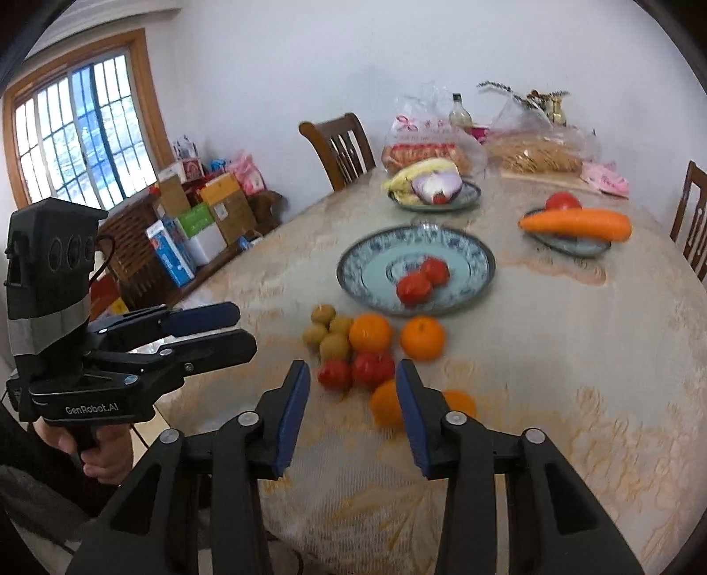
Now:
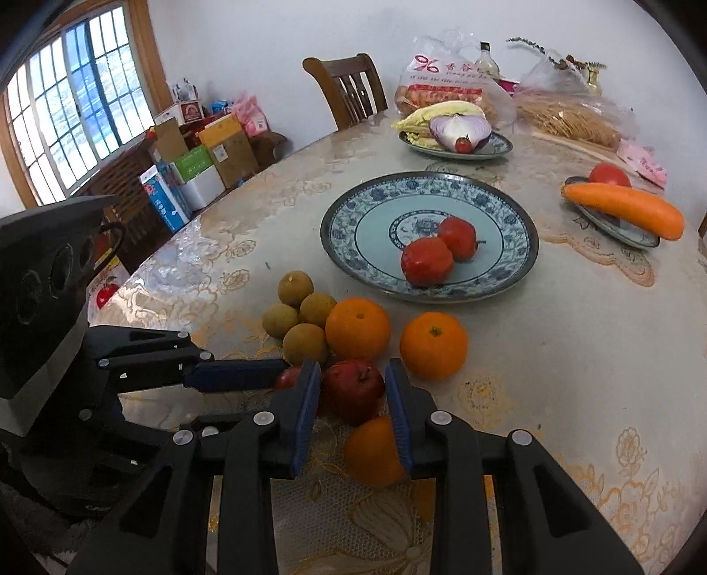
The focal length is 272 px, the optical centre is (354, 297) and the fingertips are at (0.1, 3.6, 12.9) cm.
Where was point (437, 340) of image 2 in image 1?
[423, 333]
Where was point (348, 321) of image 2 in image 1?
[364, 328]
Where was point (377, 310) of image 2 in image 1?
[382, 321]
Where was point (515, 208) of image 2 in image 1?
[479, 244]
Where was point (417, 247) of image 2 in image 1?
[406, 280]
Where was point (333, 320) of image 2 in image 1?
[354, 328]
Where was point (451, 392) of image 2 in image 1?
[436, 372]
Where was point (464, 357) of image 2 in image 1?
[443, 346]
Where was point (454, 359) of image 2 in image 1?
[435, 345]
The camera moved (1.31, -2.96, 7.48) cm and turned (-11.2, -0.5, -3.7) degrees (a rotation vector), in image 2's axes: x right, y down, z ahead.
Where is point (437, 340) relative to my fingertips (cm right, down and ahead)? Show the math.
In image 1: (423, 333)
Lens distortion: small
Without the rotation = (423, 333) rotated by (11.2, 0.5, 3.7) degrees = (424, 284)
Shift in y = 284 - 340 = -56 px
Pixels from centre = 284 - 297 = -13 px
Depth = (focal length * move down - pixels from centre * move ahead) / shift = (272 * (-2.96) - (-13) * 7.48) / (-56) = (-805.12 - (-97.24)) / (-56) = -707.88 / (-56) = 12.6 cm
Right of the camera ≈ 4.0 cm
Down from the camera ≈ 2.1 cm
From the fingertips = (right, down, depth) - fingertips = (4.0, 2.1, 12.6) - (0.1, 3.6, 12.9) = (3.9, -1.5, -0.3) cm
Would closing now pinch that exact spot? maybe
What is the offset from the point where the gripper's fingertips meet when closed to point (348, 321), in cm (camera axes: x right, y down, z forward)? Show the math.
In image 1: (364, 328)
Lens distortion: small
Without the rotation = (364, 328) rotated by (11.2, 0.5, 3.7) degrees = (366, 275)
Shift in y = 275 - 321 = -46 px
Pixels from centre = 275 - 297 = -22 px
Depth = (focal length * move down - pixels from centre * move ahead) / shift = (272 * (-2.96) - (-22) * 7.48) / (-46) = (-805.12 - (-164.56)) / (-46) = -640.56 / (-46) = 13.9 cm
Right of the camera = (x - centre x) * depth / focal length = (348 - 354) * 13.9 / 272 = -0.3 cm
Down from the camera = (y - centre y) * depth / focal length = (321 - 297) * 13.9 / 272 = 1.2 cm
From the fingertips = (right, down, depth) - fingertips = (-0.3, 1.2, 13.9) - (0.1, 3.6, 12.9) = (-0.4, -2.4, 1.0) cm
Would closing now pinch that exact spot? no
